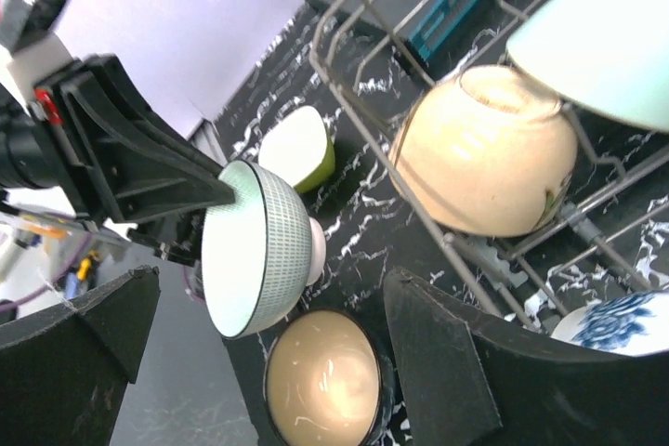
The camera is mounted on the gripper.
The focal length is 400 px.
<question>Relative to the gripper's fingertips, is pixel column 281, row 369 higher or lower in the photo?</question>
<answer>Lower.</answer>
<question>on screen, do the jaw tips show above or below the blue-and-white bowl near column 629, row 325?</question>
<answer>Above.</answer>
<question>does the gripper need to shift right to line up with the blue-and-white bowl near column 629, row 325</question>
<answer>Yep.</answer>
